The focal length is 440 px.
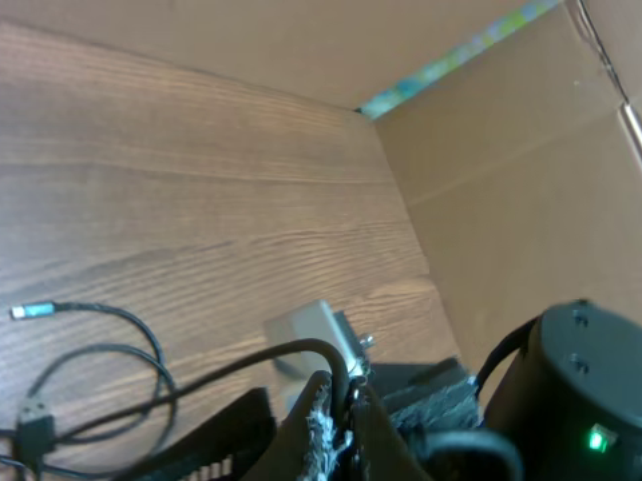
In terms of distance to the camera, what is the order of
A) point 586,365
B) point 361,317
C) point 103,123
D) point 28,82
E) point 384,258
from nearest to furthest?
1. point 586,365
2. point 28,82
3. point 103,123
4. point 361,317
5. point 384,258

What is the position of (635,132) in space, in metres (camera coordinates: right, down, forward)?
(0.517, -0.177, 0.679)

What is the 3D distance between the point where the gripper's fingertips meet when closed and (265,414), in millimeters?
104

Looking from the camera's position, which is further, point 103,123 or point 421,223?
point 421,223

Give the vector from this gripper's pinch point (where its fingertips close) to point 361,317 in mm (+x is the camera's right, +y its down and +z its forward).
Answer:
(62, 90, 604)

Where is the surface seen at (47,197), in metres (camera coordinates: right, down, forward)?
(-0.256, -0.041, 0.419)

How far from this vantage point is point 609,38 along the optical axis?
0.694m

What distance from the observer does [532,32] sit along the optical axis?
76.8 centimetres

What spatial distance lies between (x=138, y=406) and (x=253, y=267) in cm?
21.8

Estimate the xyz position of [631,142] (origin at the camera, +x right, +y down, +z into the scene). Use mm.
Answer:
(514, -162, 684)

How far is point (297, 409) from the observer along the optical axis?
0.075m

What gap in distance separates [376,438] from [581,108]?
83.9 cm

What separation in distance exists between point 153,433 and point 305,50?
55.4cm

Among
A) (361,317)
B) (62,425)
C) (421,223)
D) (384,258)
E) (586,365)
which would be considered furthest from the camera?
(421,223)

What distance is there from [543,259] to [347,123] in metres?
0.469

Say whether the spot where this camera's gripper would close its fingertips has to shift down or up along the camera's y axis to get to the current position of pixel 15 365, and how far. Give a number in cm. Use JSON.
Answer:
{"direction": "down", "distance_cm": 6.5}

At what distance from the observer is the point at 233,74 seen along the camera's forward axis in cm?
66.5

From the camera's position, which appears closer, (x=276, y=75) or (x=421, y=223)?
(x=276, y=75)

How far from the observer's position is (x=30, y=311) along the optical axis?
37.5 centimetres

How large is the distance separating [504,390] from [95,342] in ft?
1.201

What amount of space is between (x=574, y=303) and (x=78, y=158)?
1.521 feet

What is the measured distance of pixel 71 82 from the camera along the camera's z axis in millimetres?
479

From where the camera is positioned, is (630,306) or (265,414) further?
(630,306)

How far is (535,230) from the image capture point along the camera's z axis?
79.0 centimetres

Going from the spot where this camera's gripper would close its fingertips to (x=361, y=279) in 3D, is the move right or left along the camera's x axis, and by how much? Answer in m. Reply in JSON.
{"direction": "right", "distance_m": 0.066}

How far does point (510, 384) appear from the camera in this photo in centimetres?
16.3

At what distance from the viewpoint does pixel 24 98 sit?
43.8 centimetres
